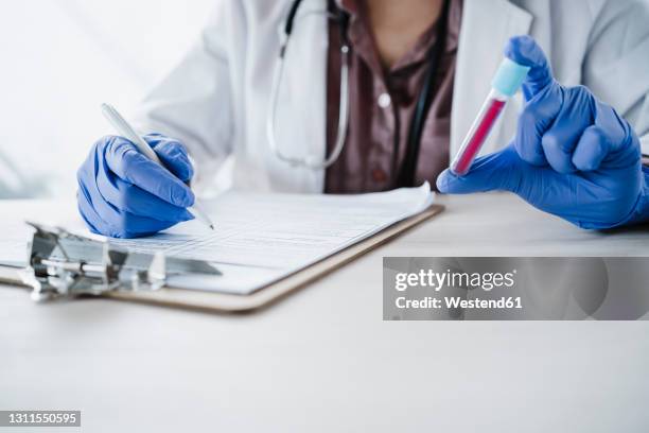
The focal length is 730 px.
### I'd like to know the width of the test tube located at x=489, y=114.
1.3 centimeters

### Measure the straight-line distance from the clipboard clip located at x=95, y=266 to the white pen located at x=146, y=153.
16.1 centimeters

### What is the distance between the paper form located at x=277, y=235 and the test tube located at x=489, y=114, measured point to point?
18.9 centimeters

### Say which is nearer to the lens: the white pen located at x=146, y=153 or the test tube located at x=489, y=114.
the test tube

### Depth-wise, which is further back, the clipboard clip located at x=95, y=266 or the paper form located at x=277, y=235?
the paper form

